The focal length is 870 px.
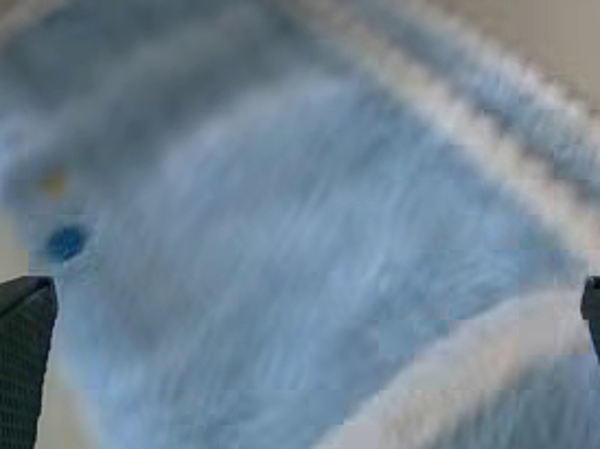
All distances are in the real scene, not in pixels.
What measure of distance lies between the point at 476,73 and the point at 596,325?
4.00 inches

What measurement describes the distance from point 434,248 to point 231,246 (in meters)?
0.04

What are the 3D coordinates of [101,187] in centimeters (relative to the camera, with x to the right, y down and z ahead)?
(-4.9, -0.9, 21.2)

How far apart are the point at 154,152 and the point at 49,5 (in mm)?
78

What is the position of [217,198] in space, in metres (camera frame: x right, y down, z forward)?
(-0.019, -0.006, 0.197)

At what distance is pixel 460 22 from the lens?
0.20 m

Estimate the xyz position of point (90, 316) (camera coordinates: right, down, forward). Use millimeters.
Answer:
(-47, 21, 191)

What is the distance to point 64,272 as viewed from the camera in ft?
0.66

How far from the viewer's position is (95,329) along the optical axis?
7.42 inches

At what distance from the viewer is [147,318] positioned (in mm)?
184

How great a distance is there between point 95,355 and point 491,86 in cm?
10.4

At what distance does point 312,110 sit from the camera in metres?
0.20

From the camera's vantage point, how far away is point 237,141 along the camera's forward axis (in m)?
0.20

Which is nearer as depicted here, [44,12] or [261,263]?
[261,263]

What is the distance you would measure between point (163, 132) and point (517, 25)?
8.8cm

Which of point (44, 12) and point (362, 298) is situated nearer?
point (362, 298)

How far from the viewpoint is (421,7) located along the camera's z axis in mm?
211

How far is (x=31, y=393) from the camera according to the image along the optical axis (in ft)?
0.30

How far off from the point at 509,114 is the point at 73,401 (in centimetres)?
11.1

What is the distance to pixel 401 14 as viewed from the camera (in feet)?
0.70

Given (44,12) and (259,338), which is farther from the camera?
(44,12)
